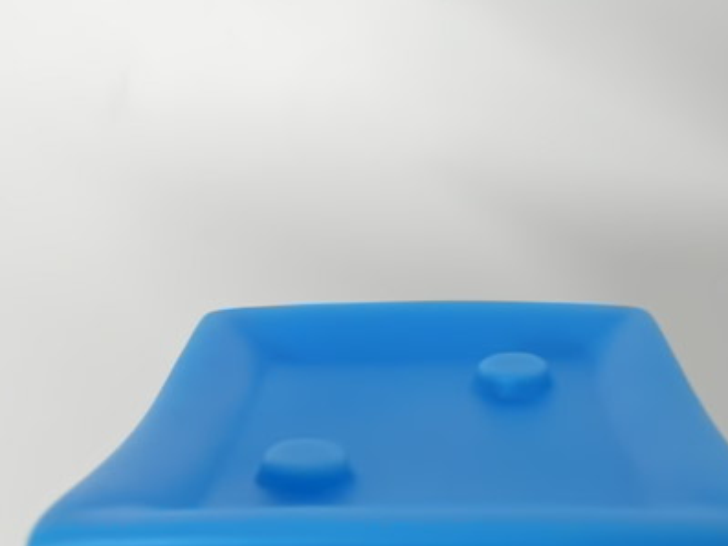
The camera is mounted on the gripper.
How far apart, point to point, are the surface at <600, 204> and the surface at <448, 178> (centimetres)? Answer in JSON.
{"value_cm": 3.5}
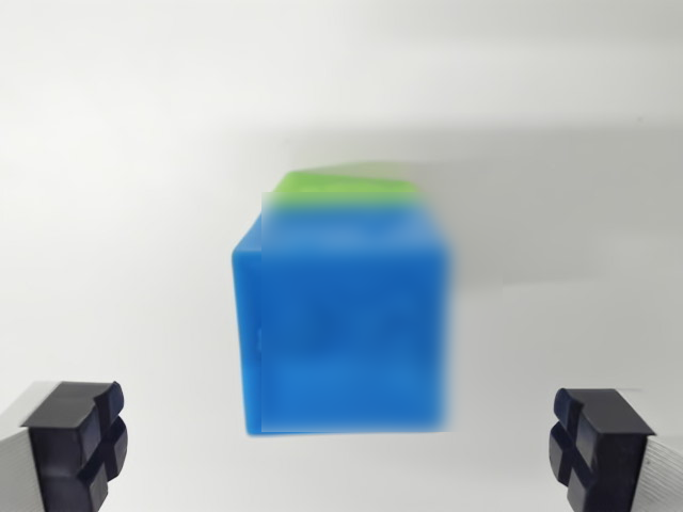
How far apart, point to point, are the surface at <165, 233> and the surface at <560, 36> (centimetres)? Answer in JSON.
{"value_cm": 18.1}
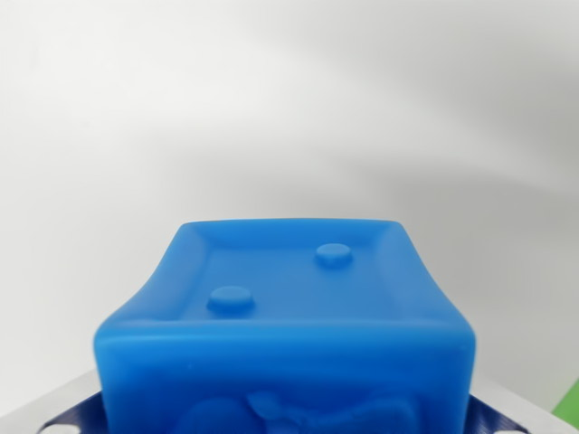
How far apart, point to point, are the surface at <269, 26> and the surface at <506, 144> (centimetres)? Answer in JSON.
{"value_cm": 12.1}
